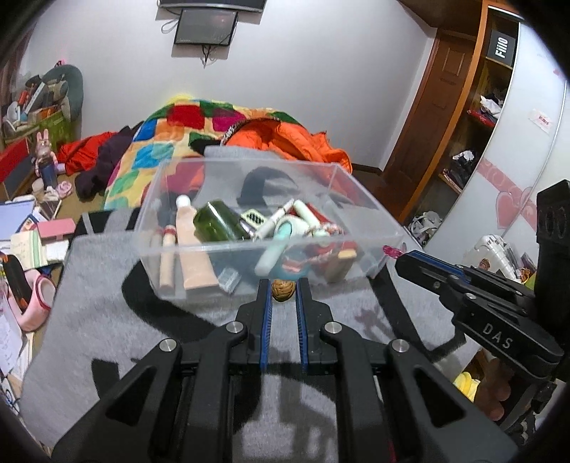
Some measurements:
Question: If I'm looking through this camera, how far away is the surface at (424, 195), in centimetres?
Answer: I'd estimate 131.1 cm.

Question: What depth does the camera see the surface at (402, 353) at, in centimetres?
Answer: 6.0 cm.

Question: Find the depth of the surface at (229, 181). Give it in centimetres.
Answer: Estimated at 28.3 cm.

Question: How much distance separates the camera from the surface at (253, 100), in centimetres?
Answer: 150.9 cm from the camera.

